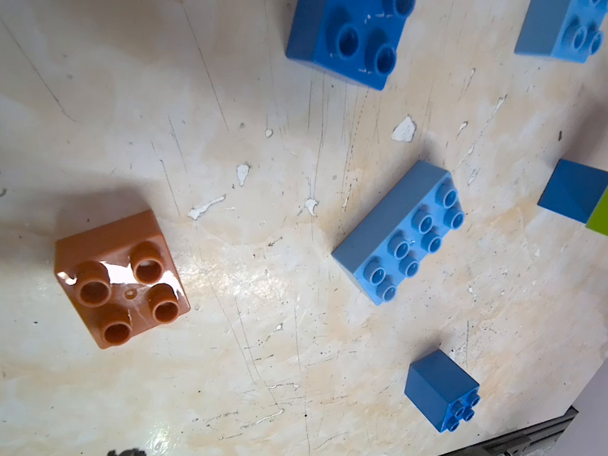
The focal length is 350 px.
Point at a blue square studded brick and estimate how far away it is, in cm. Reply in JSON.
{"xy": [355, 2], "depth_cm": 10.7}
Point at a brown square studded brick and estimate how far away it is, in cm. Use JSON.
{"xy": [116, 271], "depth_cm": 10.8}
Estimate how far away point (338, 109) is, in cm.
14.2
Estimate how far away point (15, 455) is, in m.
0.142
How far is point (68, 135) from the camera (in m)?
0.103
